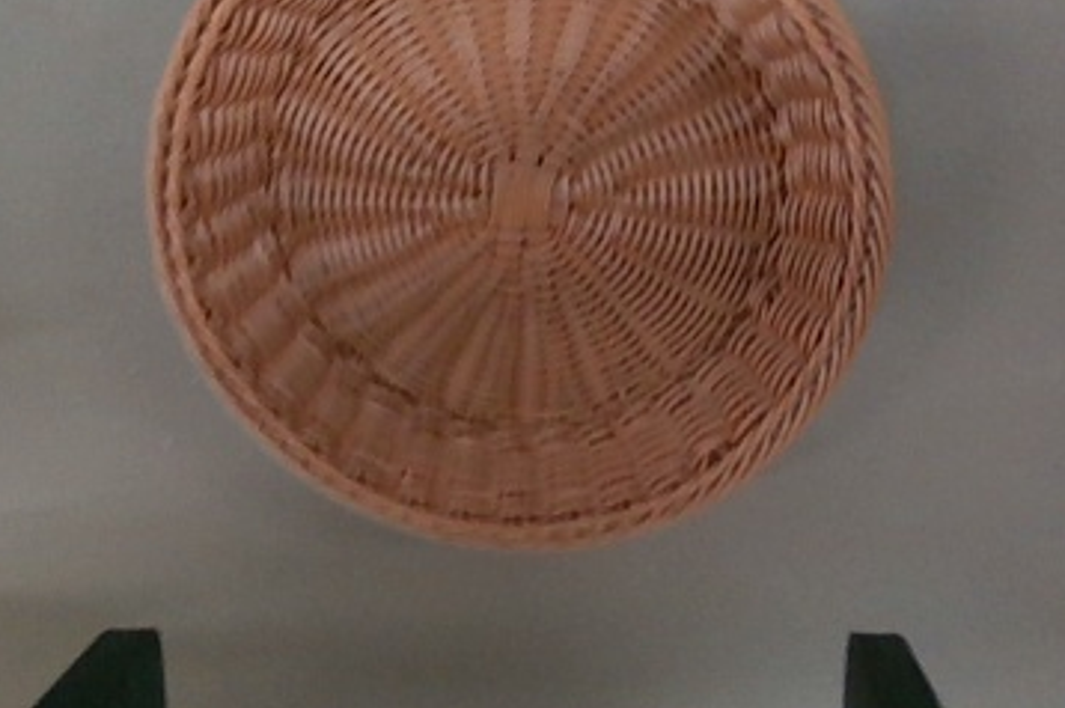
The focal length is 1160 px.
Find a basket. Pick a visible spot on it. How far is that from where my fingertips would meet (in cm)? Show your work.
Where the fingertips would meet: at (514, 650), depth: about 16.3 cm
Basket: at (525, 182), depth: about 49.4 cm
Ahead = object depth - fingertip depth = 49.4 - 16.3 = 33.1 cm
Right of the fingertips: about -2.0 cm
Down from the fingertips: about -9.4 cm
Total distance = sqrt(ahead^2 + right^2 + down^2) = sqrt(33.1^2 + (-2.0)^2 + (-9.4)^2) = 34.5 cm
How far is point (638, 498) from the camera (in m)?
0.50
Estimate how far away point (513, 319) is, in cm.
51.4
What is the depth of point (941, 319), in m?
0.53
